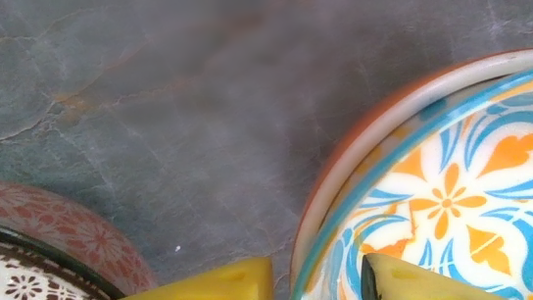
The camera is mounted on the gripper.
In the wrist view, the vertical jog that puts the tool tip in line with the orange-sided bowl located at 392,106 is 0.042m up.
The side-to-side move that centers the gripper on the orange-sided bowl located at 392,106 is 0.016m right.
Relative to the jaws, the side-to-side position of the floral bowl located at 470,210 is 0.053m right.
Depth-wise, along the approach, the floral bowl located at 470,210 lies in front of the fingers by 0.037m.
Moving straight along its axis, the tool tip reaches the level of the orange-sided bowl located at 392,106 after 0.005m.
